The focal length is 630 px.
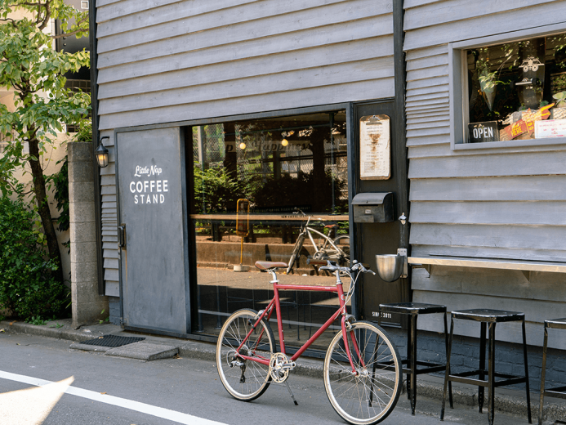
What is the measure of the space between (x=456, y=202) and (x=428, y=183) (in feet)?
1.03

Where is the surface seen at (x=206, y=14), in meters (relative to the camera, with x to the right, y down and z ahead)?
(-0.88, -2.27, 7.22)

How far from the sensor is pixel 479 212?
17.3 feet

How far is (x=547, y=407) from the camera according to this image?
15.4 feet

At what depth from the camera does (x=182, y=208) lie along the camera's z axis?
760 centimetres

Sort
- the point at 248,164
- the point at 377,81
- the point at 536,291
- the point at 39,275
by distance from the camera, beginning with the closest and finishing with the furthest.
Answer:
the point at 536,291 < the point at 377,81 < the point at 248,164 < the point at 39,275

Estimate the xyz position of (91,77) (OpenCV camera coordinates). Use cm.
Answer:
(-259, -183, 855)

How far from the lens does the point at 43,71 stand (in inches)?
333

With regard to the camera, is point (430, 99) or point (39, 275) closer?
point (430, 99)

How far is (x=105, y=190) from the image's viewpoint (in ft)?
28.0

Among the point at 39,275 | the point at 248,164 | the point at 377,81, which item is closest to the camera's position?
the point at 377,81

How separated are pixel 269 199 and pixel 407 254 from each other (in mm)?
2014

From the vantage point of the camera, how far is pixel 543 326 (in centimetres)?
495

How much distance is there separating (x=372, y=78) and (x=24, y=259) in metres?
5.70

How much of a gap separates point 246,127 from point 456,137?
2668 mm

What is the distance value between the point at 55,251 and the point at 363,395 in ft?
20.2

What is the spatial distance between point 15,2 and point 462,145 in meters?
7.13

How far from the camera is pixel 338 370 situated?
4754 millimetres

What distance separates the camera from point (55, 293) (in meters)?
9.09

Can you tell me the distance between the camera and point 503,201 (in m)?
5.12

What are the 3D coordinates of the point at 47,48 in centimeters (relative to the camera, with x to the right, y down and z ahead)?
(-324, -226, 870)
